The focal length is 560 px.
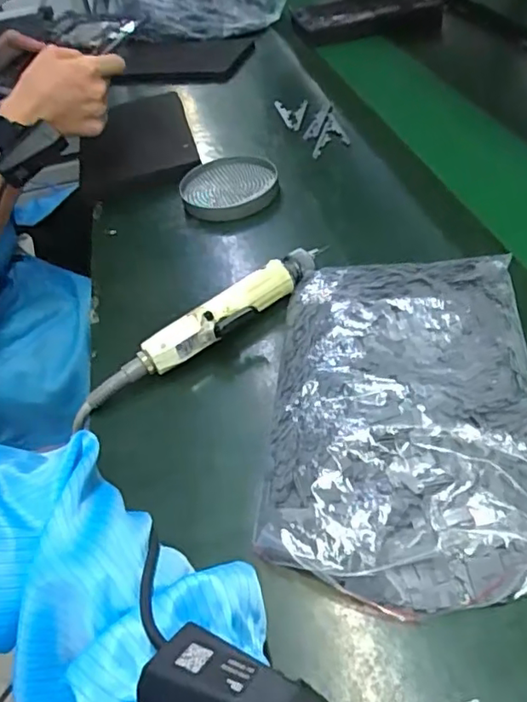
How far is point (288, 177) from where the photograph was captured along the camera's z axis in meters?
0.67

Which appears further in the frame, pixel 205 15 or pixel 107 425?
pixel 205 15

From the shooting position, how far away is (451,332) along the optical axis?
0.42m

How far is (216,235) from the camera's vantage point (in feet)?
2.02

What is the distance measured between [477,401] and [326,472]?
4.43 inches

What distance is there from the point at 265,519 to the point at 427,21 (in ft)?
3.38

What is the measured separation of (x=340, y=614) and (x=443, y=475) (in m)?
0.10

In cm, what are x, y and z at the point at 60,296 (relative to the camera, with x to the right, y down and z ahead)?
(-26.3, -7.2, 72.3)

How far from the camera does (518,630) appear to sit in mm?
312

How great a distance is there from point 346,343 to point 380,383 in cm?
4.7

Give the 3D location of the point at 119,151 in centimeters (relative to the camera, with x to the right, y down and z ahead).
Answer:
(-20.3, -28.3, 77.4)

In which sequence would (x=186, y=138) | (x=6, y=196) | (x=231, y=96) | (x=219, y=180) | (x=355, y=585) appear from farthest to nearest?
1. (x=231, y=96)
2. (x=186, y=138)
3. (x=219, y=180)
4. (x=6, y=196)
5. (x=355, y=585)

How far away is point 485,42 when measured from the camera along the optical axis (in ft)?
3.47

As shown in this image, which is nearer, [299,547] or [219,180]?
[299,547]

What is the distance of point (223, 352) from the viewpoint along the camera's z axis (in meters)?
0.49

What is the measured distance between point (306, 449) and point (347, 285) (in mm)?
163

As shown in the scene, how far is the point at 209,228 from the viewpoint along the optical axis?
62.4cm

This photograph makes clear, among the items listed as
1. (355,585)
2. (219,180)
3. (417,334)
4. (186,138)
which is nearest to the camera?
(355,585)

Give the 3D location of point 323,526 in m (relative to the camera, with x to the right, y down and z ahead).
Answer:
(0.035, 0.103, 0.341)

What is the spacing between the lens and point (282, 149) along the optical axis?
0.73 m

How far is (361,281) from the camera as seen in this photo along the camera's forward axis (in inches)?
18.87

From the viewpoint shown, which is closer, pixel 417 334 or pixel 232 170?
pixel 417 334

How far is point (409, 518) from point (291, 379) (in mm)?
130
